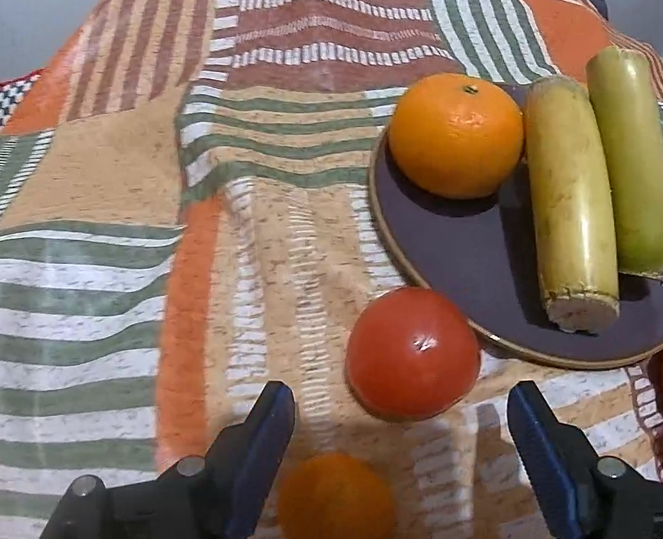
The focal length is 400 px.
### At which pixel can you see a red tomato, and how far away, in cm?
[412, 351], 11.5 cm

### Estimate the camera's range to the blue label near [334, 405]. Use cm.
I can't see the blue label here.

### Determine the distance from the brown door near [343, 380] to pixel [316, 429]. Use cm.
This photo doesn't show any brown door.

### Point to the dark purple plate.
[467, 264]

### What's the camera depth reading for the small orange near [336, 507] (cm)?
10.0 cm

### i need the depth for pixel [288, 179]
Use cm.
19.5 cm

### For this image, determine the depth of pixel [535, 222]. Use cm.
14.2 cm

